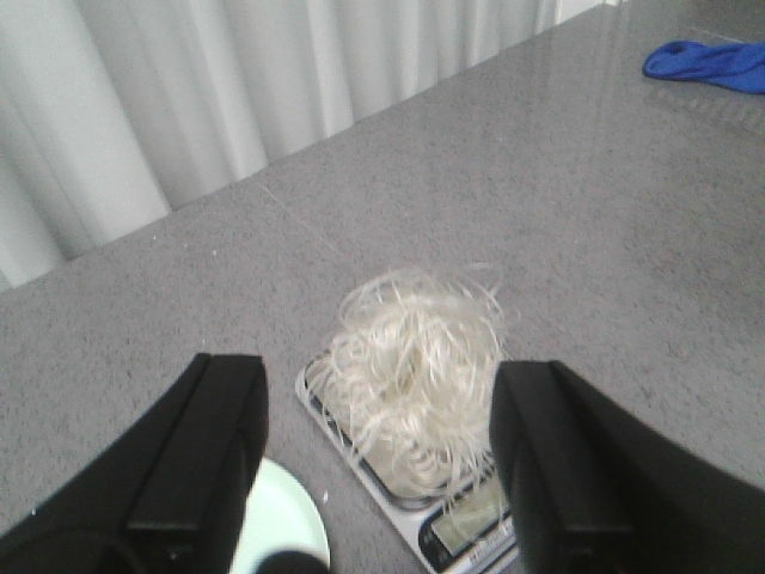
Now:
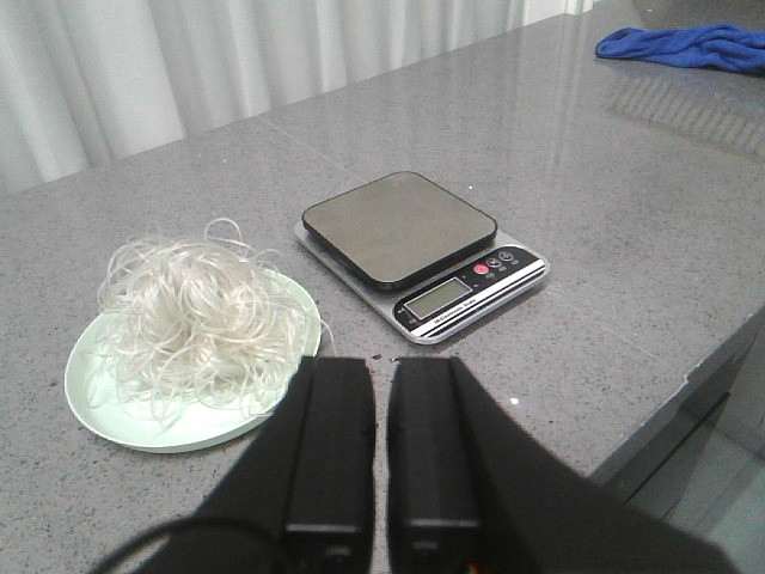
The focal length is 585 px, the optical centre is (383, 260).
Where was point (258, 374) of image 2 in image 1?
out of view
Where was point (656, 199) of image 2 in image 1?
[732, 321]
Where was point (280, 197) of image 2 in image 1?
[279, 314]
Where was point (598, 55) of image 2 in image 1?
[647, 74]
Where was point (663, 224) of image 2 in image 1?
[743, 365]
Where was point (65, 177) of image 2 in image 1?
[33, 281]
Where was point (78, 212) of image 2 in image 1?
[47, 339]
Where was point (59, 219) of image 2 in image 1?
[25, 351]
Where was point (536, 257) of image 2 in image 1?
hidden
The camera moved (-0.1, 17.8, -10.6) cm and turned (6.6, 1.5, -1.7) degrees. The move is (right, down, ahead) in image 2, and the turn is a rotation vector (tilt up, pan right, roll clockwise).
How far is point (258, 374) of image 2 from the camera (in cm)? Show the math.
Match in image 1: out of view, so can't triangulate
Depth ≈ 40.4 cm
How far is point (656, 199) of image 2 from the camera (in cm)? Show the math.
Match in image 1: (732, 321)
Lens distortion: small
Without the rotation = (732, 321) rotated by (-6.6, -1.5, 1.7) degrees = (715, 399)
Disparity in y = 399 - 199 = 200 px
Pixels from centre = 399 - 260 = 139 px
Depth = (focal length * move down - pixels from centre * move ahead) / disparity = (585 * 17.8 - 139 * (-10.6)) / 200 = (10413 - (-1473.4)) / 200 = 11886.4 / 200 = 59.4 cm
